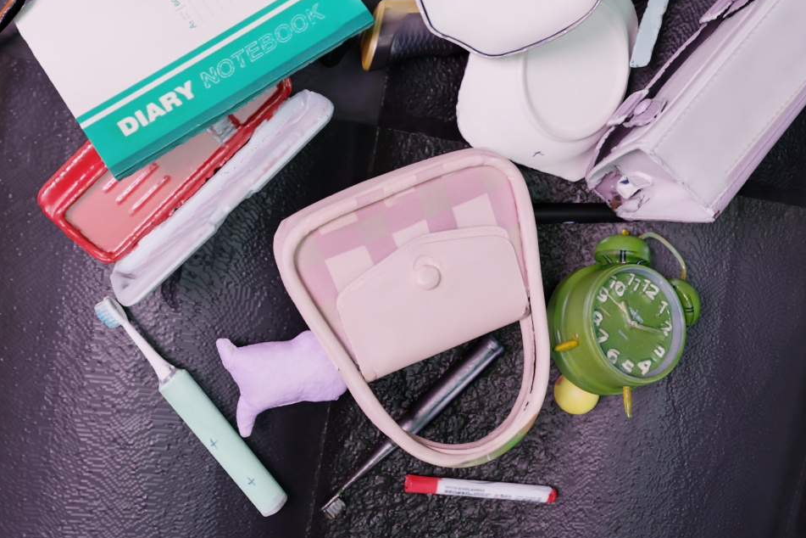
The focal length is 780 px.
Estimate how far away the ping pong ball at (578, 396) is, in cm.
70.2
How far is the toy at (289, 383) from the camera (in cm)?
63.2
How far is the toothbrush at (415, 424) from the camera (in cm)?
67.5
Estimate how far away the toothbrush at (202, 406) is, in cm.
62.4
